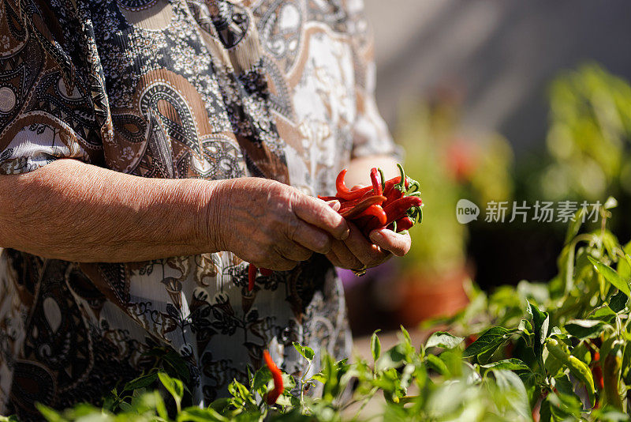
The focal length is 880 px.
Along the viewing direction, how far away is the red chili pepper in foreground near <395, 212>? Give it in centimeters.
91.4
I'm trying to figure out if the terracotta flower pot or the chili pepper on plant near <573, 367> is closer to the camera. Which?
chili pepper on plant
How far away does the surface at <166, 69> sit from the point where this was shot? Give it in centimeters.
94.3
So how far away from us is the surface at <326, 65> in this picture? Give it in centimeters.
107.5
How distant is the chili pepper on plant near <573, 367> from the terracotta flower pot near <431, 295>? Give it in centimeters.
136.2
The surface at <96, 186> from the red chili pepper in foreground near <395, 212>, distance? Give it in centimeters.
30.8
